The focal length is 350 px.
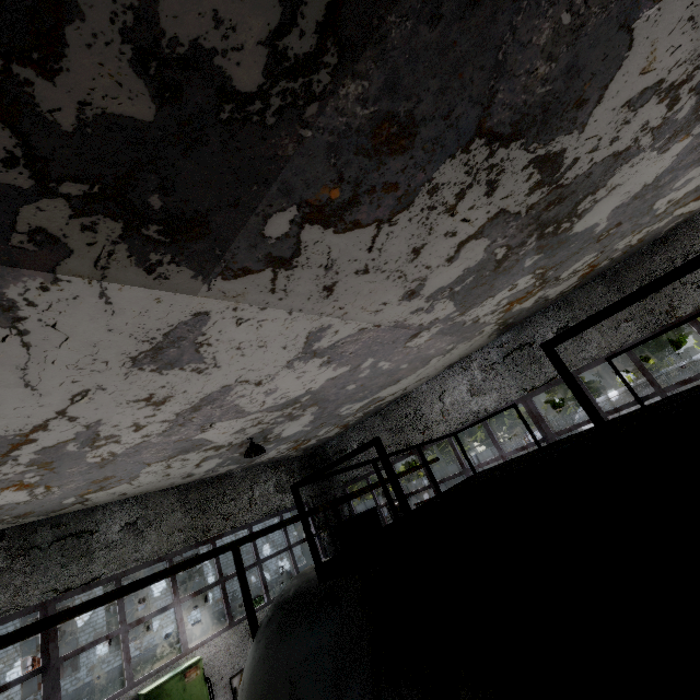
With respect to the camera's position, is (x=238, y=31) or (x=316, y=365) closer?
(x=238, y=31)

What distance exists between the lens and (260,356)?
18.4 ft

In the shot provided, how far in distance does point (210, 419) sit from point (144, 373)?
2.69 metres

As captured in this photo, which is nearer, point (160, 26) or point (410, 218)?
point (160, 26)

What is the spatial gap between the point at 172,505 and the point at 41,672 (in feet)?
13.2

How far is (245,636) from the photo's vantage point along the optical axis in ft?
33.3

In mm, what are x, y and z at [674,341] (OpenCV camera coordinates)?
(31474, -796, 33969)

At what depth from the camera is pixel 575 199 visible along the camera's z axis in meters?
5.15

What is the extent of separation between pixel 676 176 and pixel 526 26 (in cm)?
514

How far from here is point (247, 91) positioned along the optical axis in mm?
2287

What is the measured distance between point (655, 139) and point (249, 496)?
534 inches

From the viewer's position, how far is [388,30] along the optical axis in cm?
229

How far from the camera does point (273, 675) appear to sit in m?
4.02

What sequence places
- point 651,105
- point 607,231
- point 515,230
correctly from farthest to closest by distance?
point 607,231, point 515,230, point 651,105

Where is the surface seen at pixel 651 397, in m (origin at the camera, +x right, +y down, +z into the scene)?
(7.03, 1.11, 8.16)

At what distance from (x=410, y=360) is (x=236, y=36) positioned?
764 centimetres

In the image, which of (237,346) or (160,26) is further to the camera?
(237,346)

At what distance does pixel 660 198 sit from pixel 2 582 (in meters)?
15.4

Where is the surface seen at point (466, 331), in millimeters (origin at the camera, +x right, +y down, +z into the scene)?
(2915, -452, 8758)

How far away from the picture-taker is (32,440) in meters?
5.12

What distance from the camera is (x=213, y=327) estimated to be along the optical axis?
14.5 feet

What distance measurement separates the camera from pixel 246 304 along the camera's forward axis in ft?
14.0

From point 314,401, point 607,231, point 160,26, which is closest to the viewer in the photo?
point 160,26
